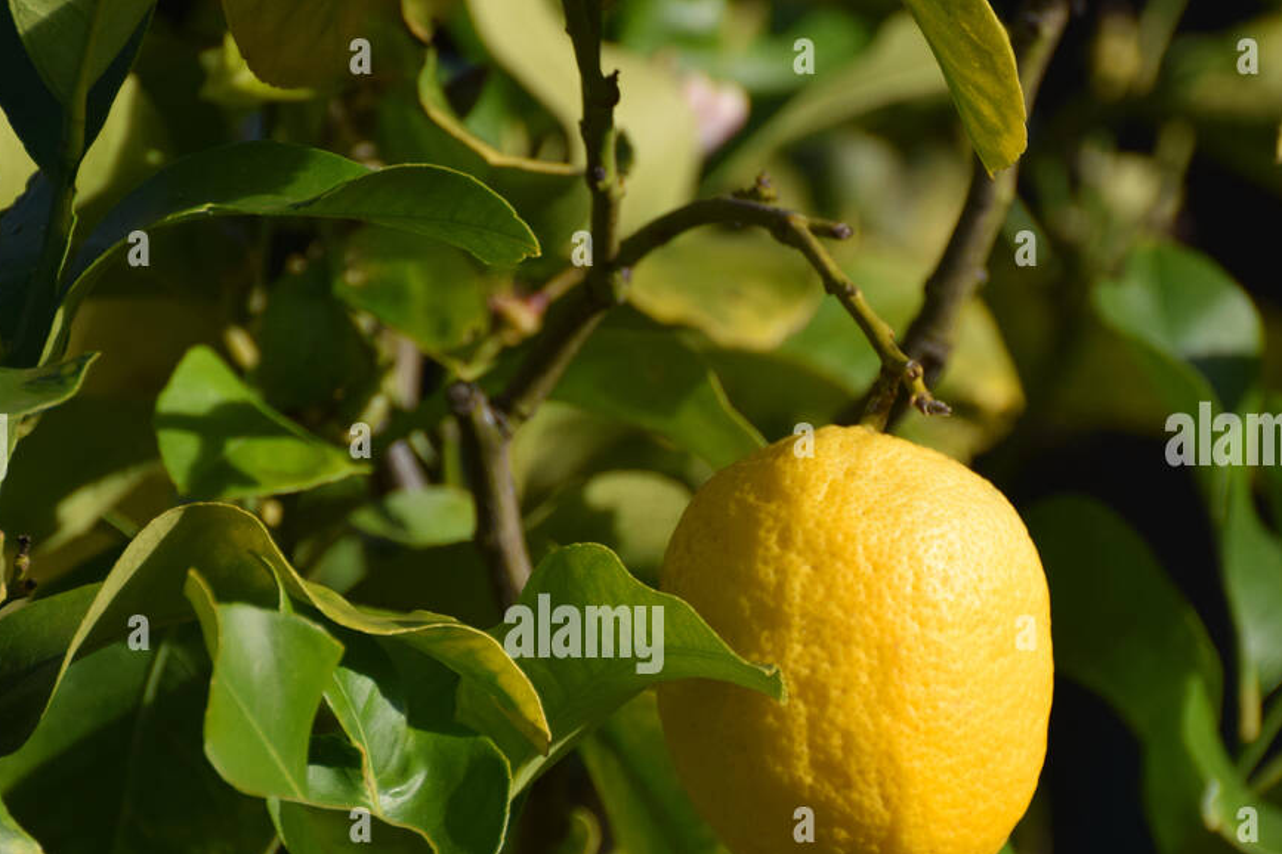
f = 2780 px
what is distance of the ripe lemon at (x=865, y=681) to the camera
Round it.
Approx. 44 centimetres
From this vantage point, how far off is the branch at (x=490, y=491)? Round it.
Approx. 50 centimetres
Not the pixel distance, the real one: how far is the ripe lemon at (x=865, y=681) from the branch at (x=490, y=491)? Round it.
Approx. 9 centimetres
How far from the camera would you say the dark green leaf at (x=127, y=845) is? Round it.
Approx. 48 centimetres
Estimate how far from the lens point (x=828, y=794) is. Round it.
Approx. 45 centimetres
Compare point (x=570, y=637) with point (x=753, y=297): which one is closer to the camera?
Point (x=570, y=637)
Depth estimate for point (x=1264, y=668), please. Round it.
Approx. 60 centimetres
